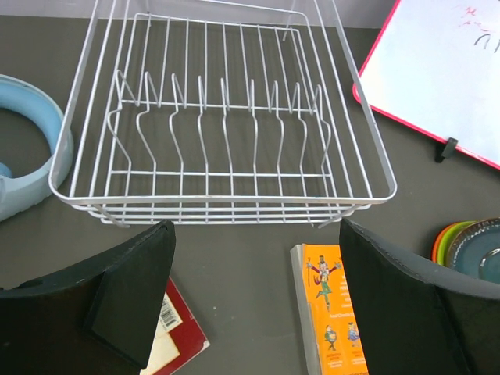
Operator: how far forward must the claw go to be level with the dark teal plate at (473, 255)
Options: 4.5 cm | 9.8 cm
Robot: 9.8 cm
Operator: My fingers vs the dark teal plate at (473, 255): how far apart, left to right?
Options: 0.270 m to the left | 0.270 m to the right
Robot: 0.270 m to the right
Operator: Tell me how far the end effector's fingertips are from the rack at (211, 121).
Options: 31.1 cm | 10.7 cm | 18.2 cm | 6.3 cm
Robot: 31.1 cm
